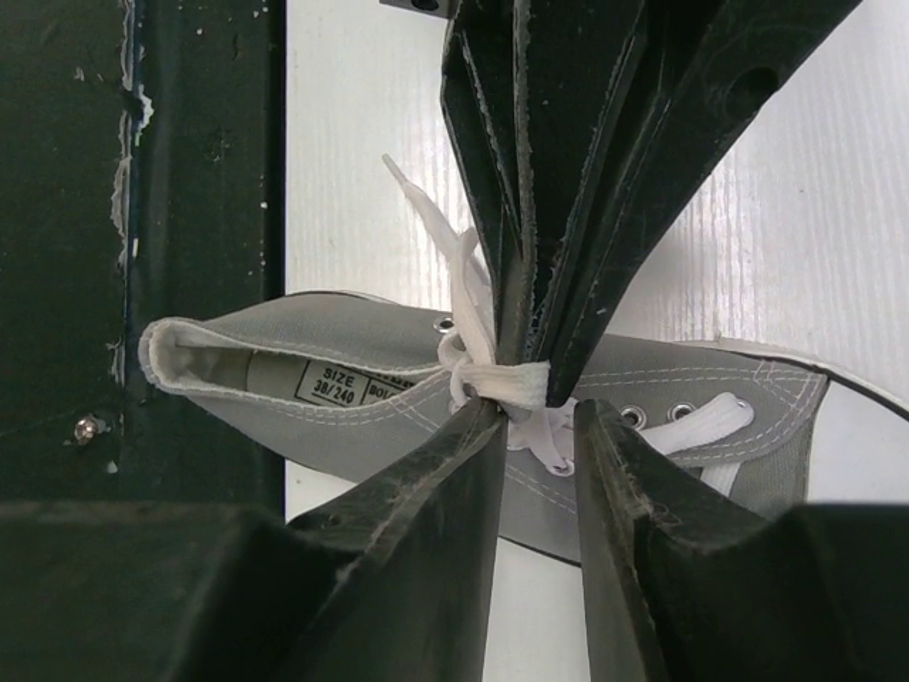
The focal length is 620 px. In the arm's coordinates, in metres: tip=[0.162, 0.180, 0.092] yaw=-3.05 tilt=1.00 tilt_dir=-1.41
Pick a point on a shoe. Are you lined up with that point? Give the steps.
Shoe: at (314, 368)
Spot straight below the gripper: (565, 415)
Gap right in the picture ≈ -0.073 m
Gap up in the picture ≈ 0.014 m
Picture right, in the arm's axes = (cos(yaw), sin(yaw)) = (cos(-3.05), sin(-3.05)) = (-0.996, -0.091)
Picture up, in the arm's axes = (-sin(yaw), cos(yaw)) = (0.091, -0.996)
Move = gap right × picture right + gap up × picture up = -0.073 × (-0.996, -0.091) + 0.014 × (0.091, -0.996) = (0.074, -0.007) m
Target = tip + move = (0.162, 0.180) + (0.074, -0.007) = (0.236, 0.173) m
Distance to move = √(0.074² + (-0.007)²) = 0.074 m
Lined up (within 0.02 m)? 0.074 ≥ 0.02, so no
